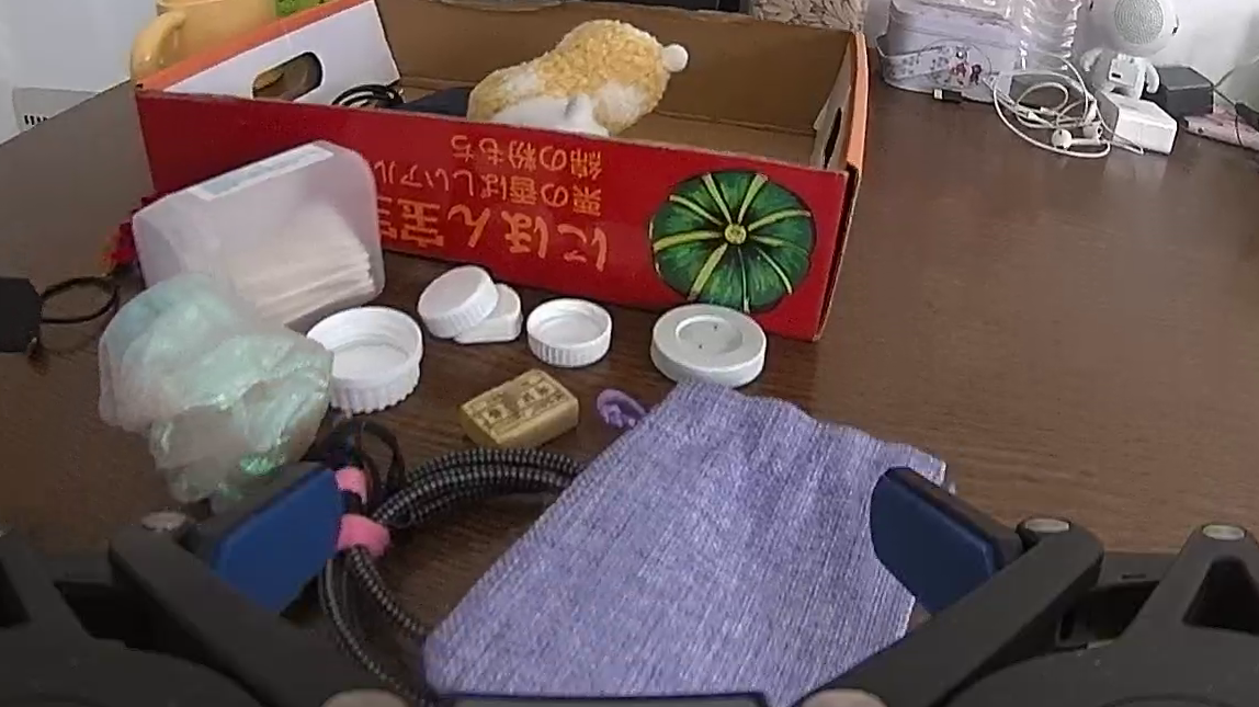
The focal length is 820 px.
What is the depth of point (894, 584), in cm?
19.2
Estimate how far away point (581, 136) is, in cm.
27.9
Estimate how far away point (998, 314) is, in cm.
32.0
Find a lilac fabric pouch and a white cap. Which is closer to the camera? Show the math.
Lilac fabric pouch: at (706, 560), depth ≈ 19.8 cm
White cap: at (566, 332), depth ≈ 29.0 cm
Comparison: 19.8 < 29.0
Closer to the camera: lilac fabric pouch
